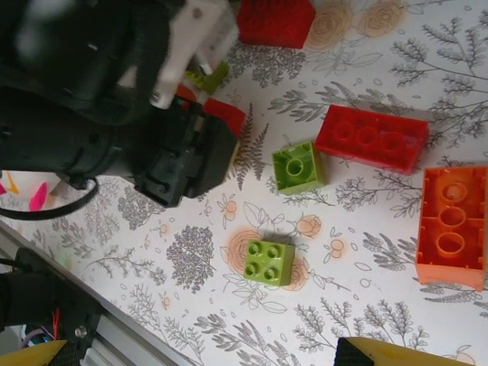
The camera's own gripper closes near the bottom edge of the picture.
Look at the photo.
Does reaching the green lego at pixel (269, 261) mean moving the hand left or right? right
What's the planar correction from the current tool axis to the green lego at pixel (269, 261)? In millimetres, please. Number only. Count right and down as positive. +50, +71
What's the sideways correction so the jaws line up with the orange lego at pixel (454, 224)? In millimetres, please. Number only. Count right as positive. +141
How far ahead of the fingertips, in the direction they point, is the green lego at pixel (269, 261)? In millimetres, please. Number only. 161
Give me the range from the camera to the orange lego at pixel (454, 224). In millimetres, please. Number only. 198
